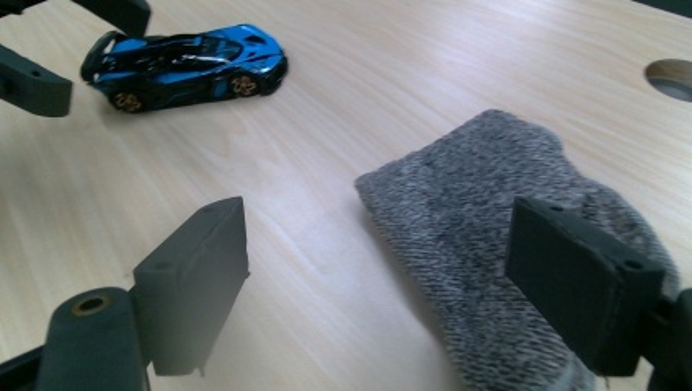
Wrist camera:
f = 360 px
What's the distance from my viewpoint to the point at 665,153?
217 millimetres
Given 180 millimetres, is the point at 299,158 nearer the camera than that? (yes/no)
No
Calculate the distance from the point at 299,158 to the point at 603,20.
287 millimetres
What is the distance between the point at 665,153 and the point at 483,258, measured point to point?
163 millimetres
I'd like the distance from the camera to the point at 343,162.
234 millimetres
